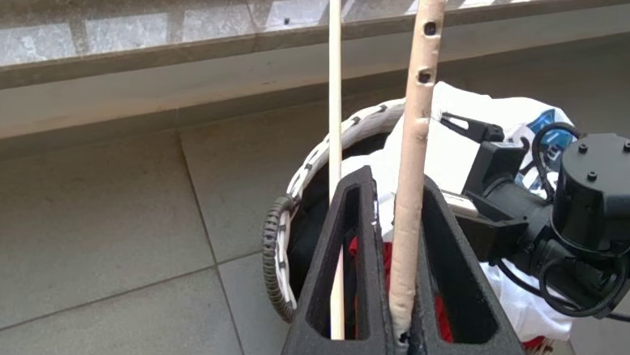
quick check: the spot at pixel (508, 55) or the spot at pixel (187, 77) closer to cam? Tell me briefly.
The spot at pixel (187, 77).
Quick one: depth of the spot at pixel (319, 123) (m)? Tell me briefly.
Somewhere near 1.005 m.
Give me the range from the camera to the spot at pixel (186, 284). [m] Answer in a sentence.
Its depth is about 0.849 m.
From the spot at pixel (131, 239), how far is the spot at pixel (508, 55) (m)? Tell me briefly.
0.835 m or so.
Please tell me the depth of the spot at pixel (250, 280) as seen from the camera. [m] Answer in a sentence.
The depth is 0.881 m.
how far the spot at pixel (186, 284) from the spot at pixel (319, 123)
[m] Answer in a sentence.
That's roughly 0.380 m.
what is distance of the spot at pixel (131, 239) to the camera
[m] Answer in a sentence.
It's about 0.846 m away.
